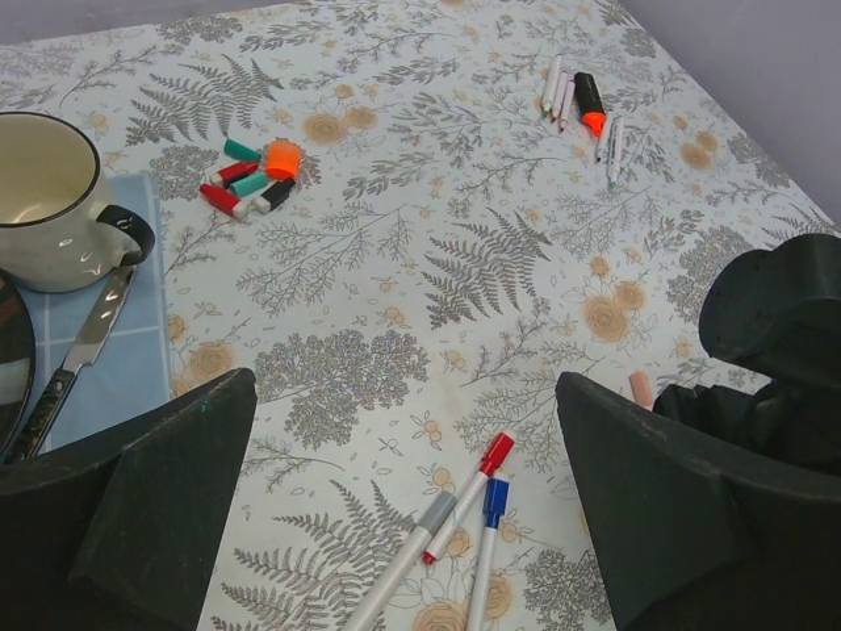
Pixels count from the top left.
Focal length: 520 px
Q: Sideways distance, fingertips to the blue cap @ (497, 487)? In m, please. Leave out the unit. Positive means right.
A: +0.062
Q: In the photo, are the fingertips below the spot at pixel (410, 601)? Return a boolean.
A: false
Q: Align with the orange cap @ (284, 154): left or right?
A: left
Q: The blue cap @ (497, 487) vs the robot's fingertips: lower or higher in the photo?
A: lower
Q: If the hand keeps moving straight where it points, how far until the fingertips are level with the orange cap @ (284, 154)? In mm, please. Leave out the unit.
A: 312
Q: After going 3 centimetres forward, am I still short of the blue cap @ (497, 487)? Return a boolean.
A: true
